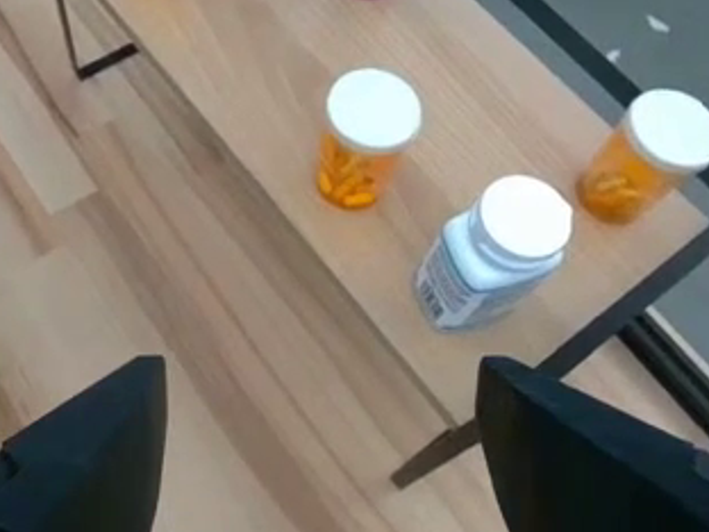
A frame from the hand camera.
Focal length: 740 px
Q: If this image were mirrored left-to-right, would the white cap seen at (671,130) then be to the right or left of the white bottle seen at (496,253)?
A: Left.
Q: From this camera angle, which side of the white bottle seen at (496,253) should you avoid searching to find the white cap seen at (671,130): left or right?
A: Left.
